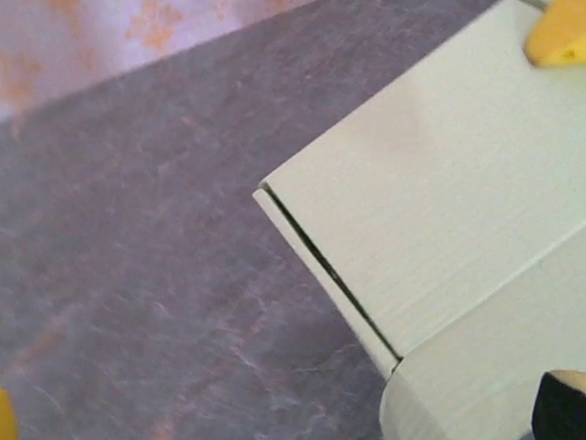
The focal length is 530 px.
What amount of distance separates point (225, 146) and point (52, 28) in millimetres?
190

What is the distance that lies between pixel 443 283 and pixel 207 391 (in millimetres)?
163

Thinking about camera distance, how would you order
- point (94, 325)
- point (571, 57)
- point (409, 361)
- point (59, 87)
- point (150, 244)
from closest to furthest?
point (409, 361) → point (571, 57) → point (94, 325) → point (150, 244) → point (59, 87)

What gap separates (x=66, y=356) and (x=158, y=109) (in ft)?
0.79

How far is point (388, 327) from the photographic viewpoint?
0.18m

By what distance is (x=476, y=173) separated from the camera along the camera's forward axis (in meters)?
0.20

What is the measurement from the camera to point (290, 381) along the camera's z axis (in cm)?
29.4

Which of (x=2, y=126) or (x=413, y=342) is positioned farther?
(x=2, y=126)

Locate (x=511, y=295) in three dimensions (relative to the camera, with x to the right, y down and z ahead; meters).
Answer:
(0.071, 0.024, 0.174)

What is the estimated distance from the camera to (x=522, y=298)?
17.3cm

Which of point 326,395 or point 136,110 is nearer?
point 326,395

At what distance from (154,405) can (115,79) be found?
1.093ft

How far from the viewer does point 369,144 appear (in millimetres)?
226

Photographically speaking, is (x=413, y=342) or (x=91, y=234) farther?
(x=91, y=234)

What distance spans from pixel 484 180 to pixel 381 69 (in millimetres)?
319

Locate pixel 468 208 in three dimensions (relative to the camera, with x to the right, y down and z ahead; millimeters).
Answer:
(64, -4, 196)

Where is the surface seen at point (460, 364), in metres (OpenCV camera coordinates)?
(0.053, 0.045, 0.170)

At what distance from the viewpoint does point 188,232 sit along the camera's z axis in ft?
1.21

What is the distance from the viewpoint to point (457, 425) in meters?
0.16

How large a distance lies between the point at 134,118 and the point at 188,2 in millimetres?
137

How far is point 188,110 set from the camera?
463 mm

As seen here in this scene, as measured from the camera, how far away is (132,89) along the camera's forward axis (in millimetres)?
488

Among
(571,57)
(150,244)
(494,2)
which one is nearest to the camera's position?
(571,57)
